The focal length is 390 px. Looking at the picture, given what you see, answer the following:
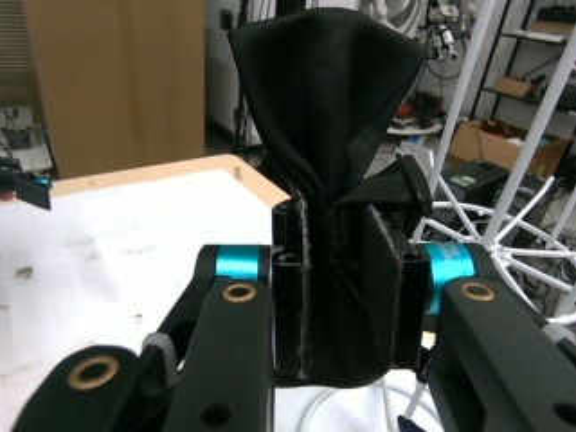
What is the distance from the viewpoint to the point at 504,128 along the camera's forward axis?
8.054 feet

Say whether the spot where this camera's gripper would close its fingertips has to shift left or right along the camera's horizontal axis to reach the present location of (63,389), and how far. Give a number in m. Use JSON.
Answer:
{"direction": "left", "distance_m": 0.039}

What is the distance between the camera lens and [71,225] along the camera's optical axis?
1.777ft

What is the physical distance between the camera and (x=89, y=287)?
0.443 m

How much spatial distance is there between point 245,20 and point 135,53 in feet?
2.447

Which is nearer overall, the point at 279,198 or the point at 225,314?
the point at 225,314

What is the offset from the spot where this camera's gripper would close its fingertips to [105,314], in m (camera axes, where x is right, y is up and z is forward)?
(-0.201, -0.096, 0.298)

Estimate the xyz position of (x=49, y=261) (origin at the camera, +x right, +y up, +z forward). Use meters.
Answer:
(-0.287, -0.055, 0.473)

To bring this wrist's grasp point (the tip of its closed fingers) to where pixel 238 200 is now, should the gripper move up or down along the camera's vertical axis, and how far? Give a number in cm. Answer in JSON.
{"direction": "up", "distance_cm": 3.1}

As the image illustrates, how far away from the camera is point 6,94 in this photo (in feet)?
7.166

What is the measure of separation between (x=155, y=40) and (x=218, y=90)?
0.640m

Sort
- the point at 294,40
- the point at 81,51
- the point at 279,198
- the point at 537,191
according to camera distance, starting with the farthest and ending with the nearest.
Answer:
the point at 81,51 > the point at 537,191 > the point at 279,198 > the point at 294,40

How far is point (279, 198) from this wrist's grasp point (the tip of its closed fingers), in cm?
58.1

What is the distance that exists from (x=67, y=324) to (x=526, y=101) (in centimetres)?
291.6

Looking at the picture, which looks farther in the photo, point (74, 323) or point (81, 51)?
point (81, 51)

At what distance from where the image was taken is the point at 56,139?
1799 mm

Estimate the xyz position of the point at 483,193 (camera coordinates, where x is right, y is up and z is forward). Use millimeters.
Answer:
(786, 91, 1558)

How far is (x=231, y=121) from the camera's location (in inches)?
95.53

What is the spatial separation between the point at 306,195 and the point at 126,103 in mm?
2034

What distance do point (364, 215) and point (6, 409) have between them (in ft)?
1.189

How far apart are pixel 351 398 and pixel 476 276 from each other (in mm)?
315

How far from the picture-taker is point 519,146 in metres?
2.099

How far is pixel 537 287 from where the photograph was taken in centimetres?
155.9

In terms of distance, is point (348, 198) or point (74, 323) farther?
point (74, 323)

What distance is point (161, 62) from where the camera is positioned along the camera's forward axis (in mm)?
1894

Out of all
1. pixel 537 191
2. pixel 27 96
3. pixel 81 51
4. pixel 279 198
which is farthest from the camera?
pixel 27 96

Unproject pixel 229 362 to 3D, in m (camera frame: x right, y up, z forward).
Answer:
(-0.008, -0.020, 0.052)
